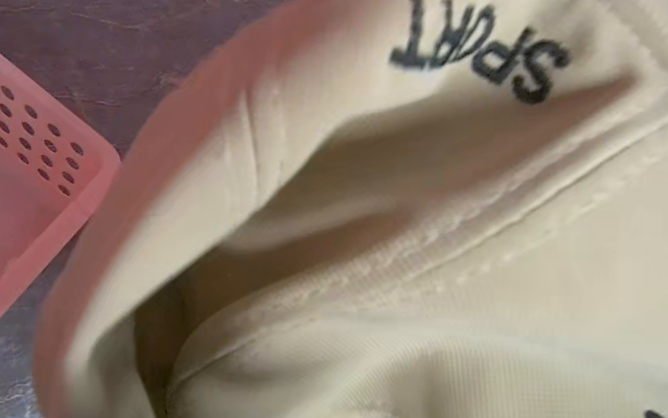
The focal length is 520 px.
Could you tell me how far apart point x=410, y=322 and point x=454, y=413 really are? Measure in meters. 0.033 m
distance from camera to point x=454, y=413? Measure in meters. 0.116 m
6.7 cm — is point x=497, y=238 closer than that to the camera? no
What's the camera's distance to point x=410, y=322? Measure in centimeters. 9.5 cm
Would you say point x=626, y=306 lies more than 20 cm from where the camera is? no
